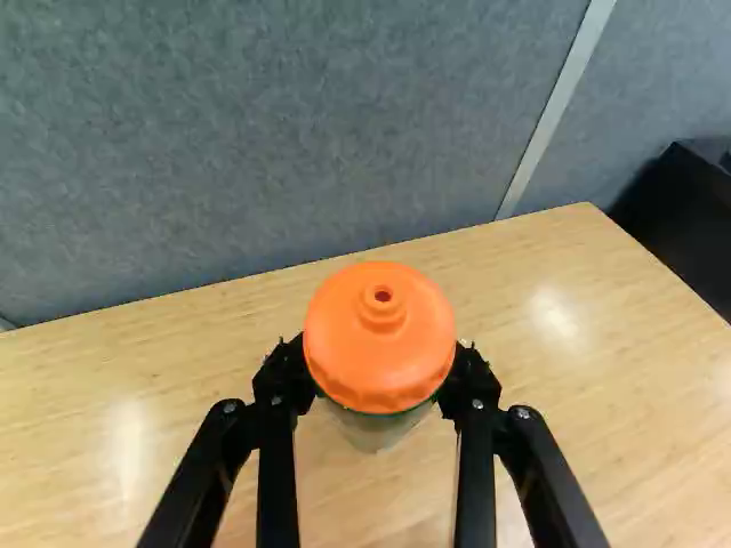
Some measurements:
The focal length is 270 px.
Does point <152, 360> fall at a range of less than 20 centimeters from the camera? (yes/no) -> no
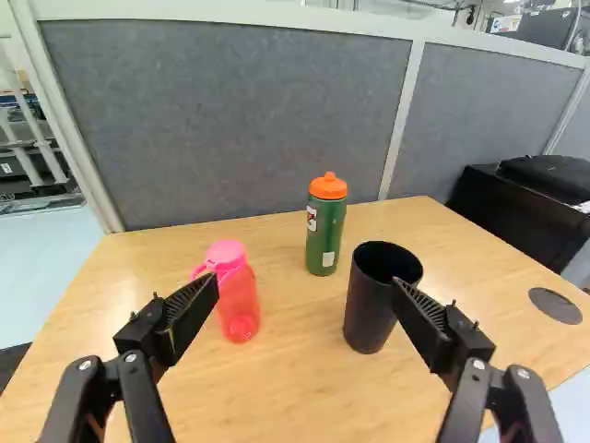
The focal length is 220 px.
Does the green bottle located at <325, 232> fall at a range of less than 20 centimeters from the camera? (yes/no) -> no
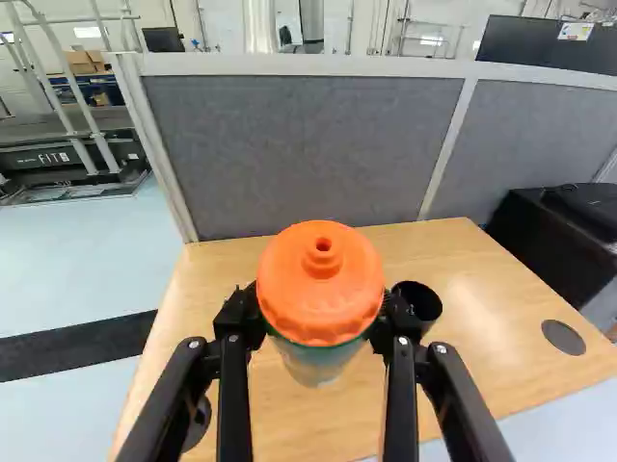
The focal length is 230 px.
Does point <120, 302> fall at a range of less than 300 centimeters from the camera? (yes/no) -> yes
